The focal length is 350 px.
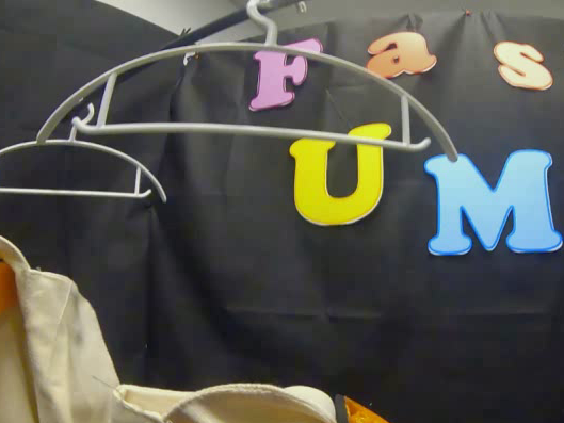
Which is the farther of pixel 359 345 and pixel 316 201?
pixel 316 201

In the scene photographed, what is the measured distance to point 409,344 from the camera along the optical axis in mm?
749

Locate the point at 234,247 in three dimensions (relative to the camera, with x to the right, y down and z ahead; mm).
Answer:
(-145, 120, 1009)

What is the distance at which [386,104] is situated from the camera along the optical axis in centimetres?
95.9

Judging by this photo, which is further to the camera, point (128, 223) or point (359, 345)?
point (128, 223)

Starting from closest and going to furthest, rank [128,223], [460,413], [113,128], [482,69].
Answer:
[113,128]
[460,413]
[482,69]
[128,223]

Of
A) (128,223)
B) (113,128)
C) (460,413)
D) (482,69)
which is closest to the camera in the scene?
(113,128)

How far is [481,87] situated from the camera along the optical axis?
0.836 metres

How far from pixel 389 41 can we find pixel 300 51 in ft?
3.106

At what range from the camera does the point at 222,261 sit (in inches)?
39.76

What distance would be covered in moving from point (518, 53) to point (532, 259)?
0.761m

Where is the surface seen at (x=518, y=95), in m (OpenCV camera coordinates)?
(0.670, -0.424, 0.781)

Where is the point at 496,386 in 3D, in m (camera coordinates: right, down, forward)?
(0.532, 0.490, 0.627)

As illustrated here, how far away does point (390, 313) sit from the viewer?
791mm

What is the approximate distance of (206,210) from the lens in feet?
3.485

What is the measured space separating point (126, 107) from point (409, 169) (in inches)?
38.65

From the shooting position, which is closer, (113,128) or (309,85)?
(113,128)

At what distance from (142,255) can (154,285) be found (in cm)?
11.8

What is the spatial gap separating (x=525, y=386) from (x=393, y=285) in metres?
0.483

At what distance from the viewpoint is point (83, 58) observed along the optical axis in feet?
3.119

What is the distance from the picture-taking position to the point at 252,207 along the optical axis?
3.355 feet

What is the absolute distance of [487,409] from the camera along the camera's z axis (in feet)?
2.021

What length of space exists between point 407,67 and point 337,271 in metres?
0.756
